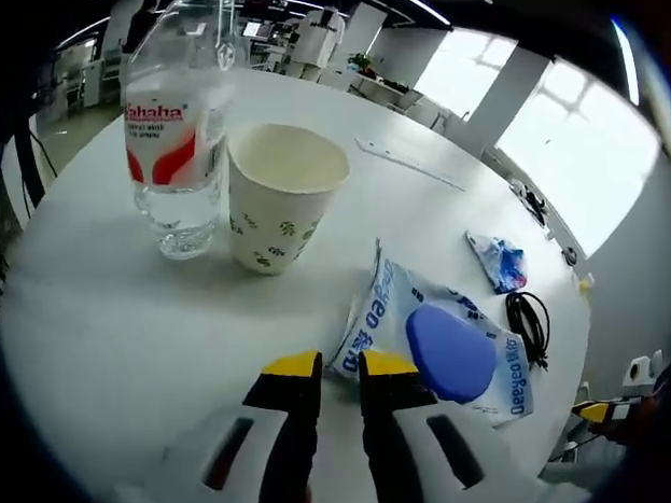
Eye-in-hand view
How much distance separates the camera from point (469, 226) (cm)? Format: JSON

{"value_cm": 34}

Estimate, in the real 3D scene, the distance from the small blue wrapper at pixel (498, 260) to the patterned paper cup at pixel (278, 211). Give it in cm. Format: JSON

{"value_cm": 30}

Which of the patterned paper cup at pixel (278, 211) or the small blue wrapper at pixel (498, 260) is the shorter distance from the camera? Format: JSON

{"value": "patterned paper cup"}

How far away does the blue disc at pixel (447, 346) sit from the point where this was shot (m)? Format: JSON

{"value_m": 0.15}

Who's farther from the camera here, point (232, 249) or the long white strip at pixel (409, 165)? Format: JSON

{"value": "long white strip at pixel (409, 165)"}

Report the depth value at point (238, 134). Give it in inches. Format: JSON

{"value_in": 4}

